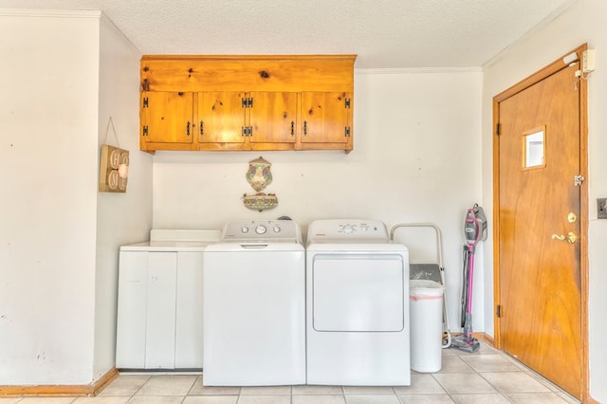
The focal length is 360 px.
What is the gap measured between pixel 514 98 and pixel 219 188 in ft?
8.39

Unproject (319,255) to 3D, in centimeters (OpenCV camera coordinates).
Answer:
(10, 35, 237)

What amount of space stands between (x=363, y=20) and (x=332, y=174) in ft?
4.33

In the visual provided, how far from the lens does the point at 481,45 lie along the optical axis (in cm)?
283

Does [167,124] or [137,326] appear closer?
[137,326]

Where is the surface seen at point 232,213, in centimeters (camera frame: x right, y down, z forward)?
(-65, 11, 330)

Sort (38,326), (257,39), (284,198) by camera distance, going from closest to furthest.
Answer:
1. (38,326)
2. (257,39)
3. (284,198)

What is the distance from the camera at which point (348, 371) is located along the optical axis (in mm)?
2330

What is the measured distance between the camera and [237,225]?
2943 mm

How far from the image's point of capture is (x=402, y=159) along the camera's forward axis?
10.9 ft

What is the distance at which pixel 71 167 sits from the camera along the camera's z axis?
232 centimetres

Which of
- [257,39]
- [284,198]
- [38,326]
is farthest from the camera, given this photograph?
[284,198]

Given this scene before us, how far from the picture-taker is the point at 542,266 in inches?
96.6

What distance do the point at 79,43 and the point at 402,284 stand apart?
8.57ft

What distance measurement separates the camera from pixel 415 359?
8.53 feet

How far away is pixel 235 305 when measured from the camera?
2336 millimetres

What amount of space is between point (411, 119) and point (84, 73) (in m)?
2.60

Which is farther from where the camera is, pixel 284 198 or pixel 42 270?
pixel 284 198

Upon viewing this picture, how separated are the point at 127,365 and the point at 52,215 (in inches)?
45.3

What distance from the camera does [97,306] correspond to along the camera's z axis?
7.66 feet

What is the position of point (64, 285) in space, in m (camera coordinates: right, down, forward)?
(-1.52, 0.53, 2.29)

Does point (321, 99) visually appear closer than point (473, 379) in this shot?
No

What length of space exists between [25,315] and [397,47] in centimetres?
322
